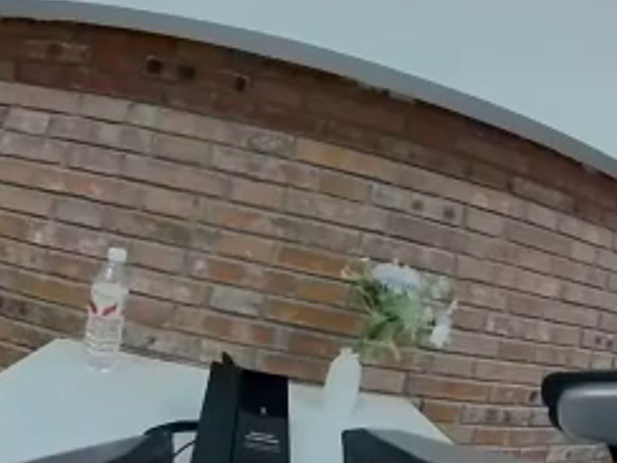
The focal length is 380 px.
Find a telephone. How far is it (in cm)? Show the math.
Position in the image: (249, 428)
Edge pixels: (200, 419), (290, 436)
Size in the image = sqrt((290 - 200)**2 + (436 - 419)**2) = 92 px
Physical size ~ 11.8 cm
Depth = focal length * physical size / size in the image = 380 * 11.8 / 92 = 48.7 cm
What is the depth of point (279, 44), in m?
0.692
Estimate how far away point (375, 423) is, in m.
0.686
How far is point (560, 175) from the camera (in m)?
0.871
